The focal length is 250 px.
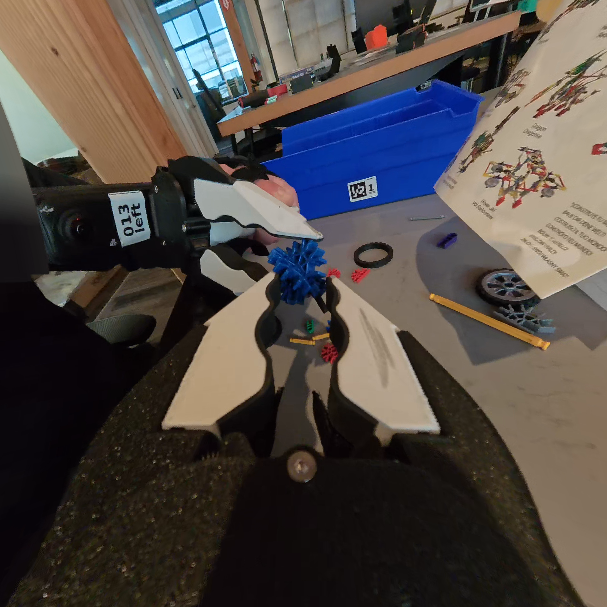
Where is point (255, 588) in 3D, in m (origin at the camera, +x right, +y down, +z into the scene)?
(-0.007, 0.042, 0.038)

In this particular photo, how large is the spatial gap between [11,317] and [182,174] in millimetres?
202

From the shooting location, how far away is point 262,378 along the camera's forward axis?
0.074 metres

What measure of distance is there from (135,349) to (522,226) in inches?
19.22

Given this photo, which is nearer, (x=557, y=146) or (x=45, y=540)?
(x=557, y=146)

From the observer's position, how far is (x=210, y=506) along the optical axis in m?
0.046

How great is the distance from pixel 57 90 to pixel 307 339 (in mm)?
741

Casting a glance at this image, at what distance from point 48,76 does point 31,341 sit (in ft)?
2.020

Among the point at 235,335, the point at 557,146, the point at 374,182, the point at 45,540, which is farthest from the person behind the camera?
the point at 374,182

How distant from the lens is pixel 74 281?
1.905 m

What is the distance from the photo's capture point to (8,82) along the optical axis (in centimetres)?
190.2

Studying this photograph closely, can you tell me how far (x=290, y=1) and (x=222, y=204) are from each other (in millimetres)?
7333

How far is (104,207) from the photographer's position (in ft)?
0.588

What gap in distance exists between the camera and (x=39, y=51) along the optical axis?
0.481 m

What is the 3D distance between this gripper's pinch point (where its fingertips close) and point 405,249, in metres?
0.195

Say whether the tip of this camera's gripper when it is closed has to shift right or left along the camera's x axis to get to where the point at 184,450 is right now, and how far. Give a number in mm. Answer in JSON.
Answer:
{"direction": "left", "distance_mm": 27}

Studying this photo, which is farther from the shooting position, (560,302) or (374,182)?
(374,182)

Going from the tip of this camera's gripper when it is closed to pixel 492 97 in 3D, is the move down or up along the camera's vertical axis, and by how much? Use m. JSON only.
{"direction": "up", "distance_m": 0.485}

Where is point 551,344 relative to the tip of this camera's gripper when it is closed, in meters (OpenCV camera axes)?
(0.174, 0.044, 0.027)

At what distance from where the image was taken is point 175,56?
4373 mm

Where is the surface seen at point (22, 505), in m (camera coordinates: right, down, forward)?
(-0.195, 0.140, 0.177)

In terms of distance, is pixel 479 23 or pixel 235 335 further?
pixel 479 23

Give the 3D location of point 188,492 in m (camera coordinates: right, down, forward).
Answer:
(-0.021, 0.035, 0.047)

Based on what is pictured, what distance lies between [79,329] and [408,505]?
363mm

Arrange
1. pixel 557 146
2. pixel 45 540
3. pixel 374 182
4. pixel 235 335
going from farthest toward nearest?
pixel 374 182 > pixel 45 540 > pixel 557 146 > pixel 235 335

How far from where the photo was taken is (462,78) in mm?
2097

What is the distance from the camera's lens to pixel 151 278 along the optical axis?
2.103 meters
